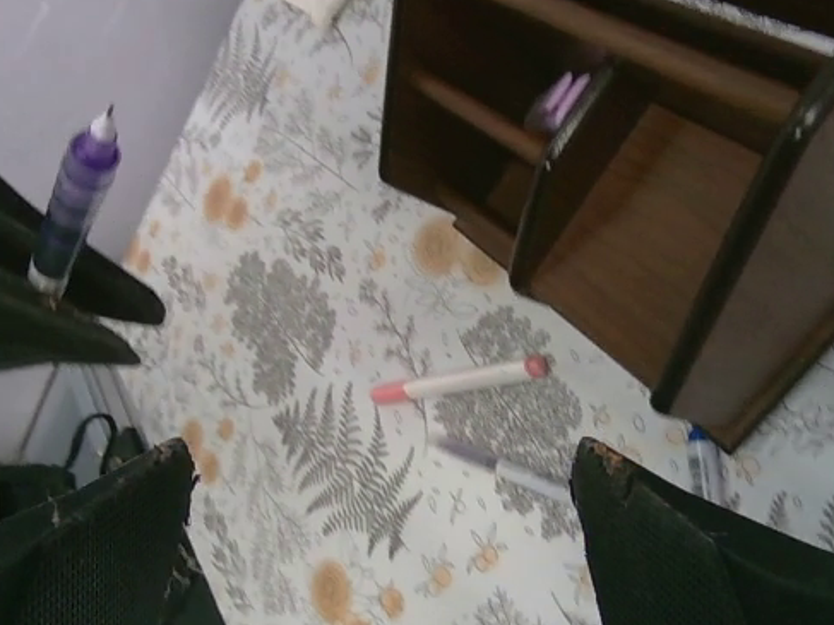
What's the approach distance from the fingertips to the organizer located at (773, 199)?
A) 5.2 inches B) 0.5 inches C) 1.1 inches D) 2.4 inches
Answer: D
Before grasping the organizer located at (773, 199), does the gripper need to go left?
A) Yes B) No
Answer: B
